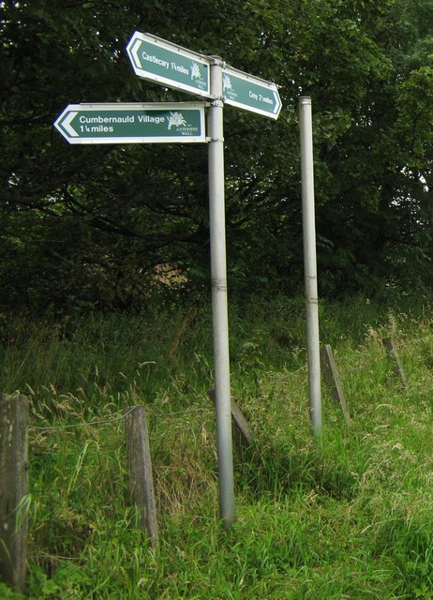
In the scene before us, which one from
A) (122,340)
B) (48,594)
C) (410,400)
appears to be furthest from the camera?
(122,340)

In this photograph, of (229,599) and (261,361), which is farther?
(261,361)

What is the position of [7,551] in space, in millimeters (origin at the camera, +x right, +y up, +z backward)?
(-886, -1069, -2895)

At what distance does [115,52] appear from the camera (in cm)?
729

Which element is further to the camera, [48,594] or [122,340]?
[122,340]

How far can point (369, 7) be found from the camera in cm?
1102

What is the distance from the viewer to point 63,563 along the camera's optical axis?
304 cm

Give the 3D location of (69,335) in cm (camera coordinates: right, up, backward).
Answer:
(-179, -43, -830)

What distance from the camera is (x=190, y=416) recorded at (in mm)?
4355

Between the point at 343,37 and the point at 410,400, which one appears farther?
the point at 343,37

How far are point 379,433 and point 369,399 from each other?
0.99 meters

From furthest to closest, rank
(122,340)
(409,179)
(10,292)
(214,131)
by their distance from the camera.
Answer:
(409,179) → (10,292) → (122,340) → (214,131)

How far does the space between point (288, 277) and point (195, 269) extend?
9.71 ft

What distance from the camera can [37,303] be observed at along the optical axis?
33.4ft

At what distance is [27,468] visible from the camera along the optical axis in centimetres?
298

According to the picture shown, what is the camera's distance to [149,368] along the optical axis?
22.1 ft

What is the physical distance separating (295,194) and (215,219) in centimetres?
950

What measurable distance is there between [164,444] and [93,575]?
3.36ft

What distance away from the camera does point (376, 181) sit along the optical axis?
13.5 meters

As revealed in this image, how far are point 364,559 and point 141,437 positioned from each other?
1303 mm

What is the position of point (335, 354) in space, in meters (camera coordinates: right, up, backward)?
(1.37, -0.63, -7.82)

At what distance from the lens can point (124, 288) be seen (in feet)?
33.8

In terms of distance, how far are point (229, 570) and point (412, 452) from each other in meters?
1.98
